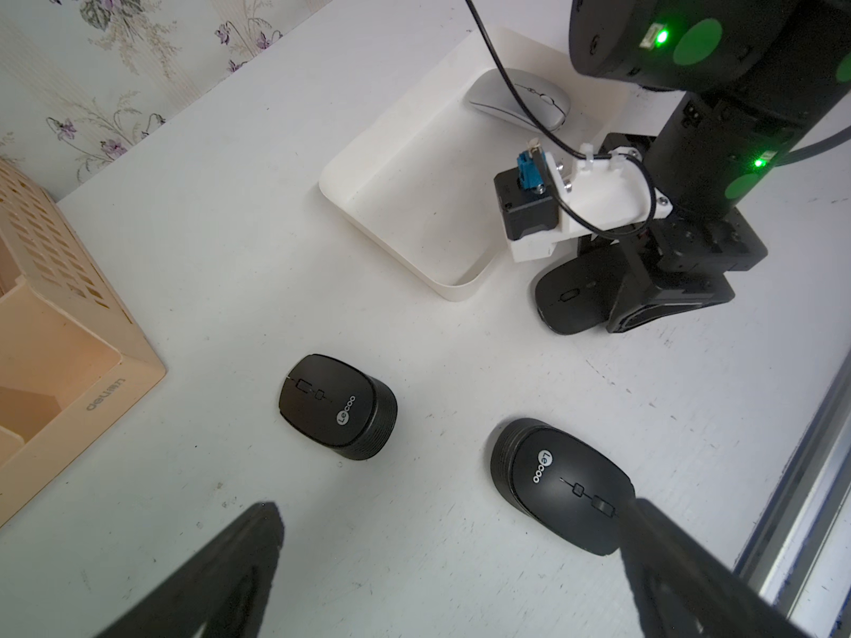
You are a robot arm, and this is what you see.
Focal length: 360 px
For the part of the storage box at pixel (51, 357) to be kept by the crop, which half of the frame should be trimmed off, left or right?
right

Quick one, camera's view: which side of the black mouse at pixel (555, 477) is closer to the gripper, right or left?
left

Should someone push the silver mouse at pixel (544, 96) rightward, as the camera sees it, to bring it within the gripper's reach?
no

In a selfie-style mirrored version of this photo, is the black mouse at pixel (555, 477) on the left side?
yes

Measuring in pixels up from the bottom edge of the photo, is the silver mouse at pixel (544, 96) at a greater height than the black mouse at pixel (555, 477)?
yes

